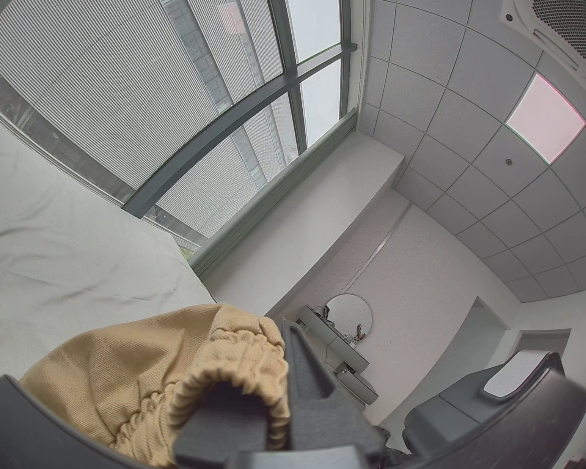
From where the picture was taken, pixel (322, 142) is about 7 feet away.
Pixel (387, 108) has a depth from the camera of 6 feet.
The distance from the camera to pixel (260, 245) is 7 feet.
Of pixel (302, 221) and pixel (387, 295), the one farther from the camera is pixel (387, 295).
The distance from the camera to pixel (397, 383) is 7 feet.
